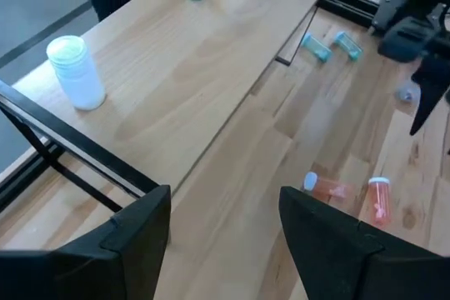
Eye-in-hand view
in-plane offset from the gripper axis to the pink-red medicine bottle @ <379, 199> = 237 millimetres to the right, 139 millimetres down
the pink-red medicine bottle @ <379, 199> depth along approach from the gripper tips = 241 millimetres
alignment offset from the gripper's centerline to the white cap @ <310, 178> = 139 millimetres to the right, 113 millimetres down
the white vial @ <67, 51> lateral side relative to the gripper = Left
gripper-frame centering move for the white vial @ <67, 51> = 122 millimetres to the left, 58 millimetres up
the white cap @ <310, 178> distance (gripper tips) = 313 millimetres
